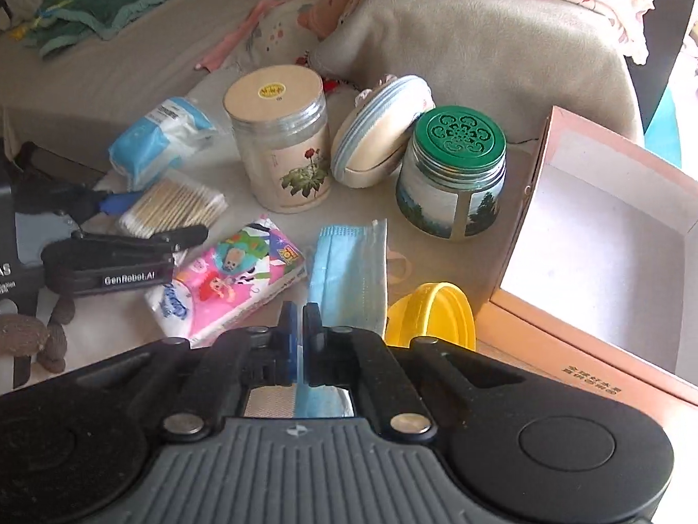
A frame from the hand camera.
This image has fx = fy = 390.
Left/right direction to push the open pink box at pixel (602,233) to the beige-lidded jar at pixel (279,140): left.
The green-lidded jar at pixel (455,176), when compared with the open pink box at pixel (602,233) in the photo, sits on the left.
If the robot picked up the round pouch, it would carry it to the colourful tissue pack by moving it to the left in the frame.
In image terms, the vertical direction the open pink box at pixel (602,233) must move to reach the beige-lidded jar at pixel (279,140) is up.
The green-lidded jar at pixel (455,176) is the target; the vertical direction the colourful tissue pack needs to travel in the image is up.
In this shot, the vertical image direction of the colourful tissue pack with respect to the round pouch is down.
